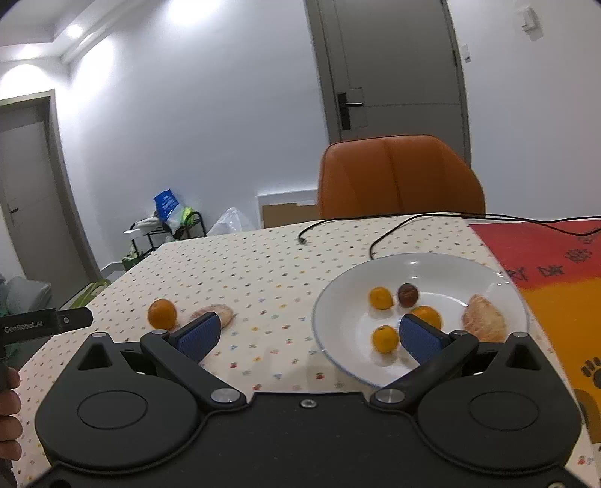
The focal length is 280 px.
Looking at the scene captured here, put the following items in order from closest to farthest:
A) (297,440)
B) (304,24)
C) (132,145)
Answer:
1. (297,440)
2. (304,24)
3. (132,145)

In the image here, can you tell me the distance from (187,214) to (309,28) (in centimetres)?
148.5

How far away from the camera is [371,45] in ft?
4.304

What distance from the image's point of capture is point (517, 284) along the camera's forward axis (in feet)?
0.953

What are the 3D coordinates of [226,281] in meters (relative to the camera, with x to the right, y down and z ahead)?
(-0.129, 0.051, 0.422)

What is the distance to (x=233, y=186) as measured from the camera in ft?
6.016

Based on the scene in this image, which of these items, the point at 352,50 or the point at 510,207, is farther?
the point at 352,50

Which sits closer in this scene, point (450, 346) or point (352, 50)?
point (450, 346)

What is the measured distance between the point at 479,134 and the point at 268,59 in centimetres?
133.9

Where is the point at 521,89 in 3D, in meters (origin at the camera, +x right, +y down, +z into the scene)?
(0.854, -0.639, 0.743)

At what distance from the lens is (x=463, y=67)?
1.221 meters

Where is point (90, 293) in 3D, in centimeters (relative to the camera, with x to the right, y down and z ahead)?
(-203.5, 42.1, 200.9)

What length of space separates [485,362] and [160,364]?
9.9cm

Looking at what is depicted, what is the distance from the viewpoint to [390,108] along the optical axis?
4.803 ft

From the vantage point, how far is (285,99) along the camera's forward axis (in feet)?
5.066

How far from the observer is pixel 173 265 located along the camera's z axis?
0.514 m

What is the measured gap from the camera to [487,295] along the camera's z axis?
0.251 m

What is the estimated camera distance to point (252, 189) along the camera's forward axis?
182.4 cm

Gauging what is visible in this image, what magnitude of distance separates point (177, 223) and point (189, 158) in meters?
0.475

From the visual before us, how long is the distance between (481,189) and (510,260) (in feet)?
1.316

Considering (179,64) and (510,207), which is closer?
(510,207)

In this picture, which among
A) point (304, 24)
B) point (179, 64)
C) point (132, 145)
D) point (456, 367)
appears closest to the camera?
point (456, 367)

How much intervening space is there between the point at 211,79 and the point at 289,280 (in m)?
1.755
